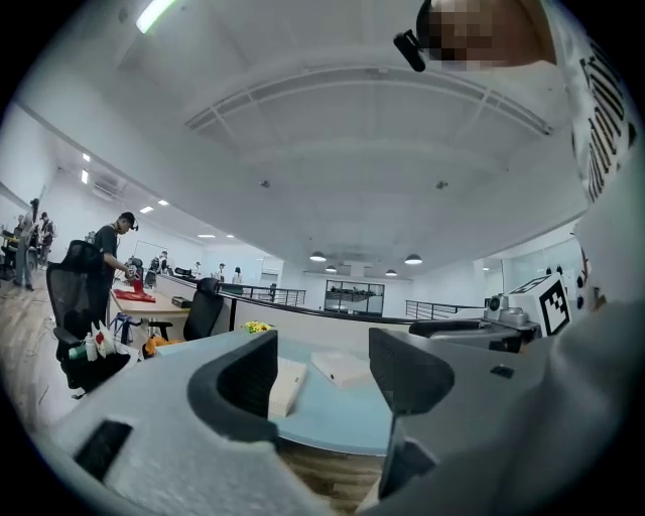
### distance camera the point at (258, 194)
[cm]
Roughly 364.5 centimetres.

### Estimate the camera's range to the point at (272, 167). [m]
Roughly 2.948 metres.

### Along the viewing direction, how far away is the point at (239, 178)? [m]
Roughly 2.971 metres.

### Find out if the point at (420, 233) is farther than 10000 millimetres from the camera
No.

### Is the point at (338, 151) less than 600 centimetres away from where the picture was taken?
Yes.

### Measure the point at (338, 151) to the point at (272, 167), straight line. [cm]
Roughly 145.3 centimetres.

